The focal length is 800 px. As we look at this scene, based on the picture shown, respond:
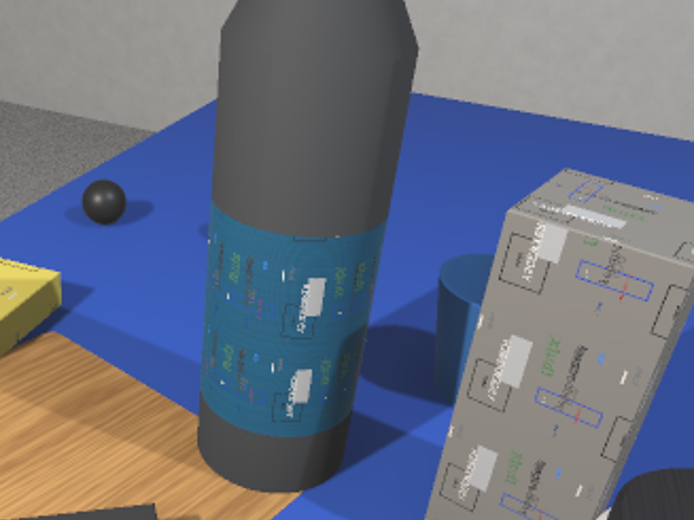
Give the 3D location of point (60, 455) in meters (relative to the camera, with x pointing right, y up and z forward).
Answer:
(-0.161, -0.110, 0.429)

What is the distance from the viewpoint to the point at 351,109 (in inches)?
13.44

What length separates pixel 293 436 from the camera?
41.4cm

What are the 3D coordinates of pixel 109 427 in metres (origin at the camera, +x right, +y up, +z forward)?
(-0.141, -0.099, 0.457)

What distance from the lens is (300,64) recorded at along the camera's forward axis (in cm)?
33.0

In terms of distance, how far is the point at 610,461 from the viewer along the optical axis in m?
0.357

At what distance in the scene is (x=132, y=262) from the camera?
0.649 m

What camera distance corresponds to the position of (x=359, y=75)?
1.102ft

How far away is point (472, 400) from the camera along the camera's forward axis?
38.3 centimetres

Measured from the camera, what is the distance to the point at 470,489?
0.400 metres

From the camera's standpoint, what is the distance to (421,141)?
1.038 metres
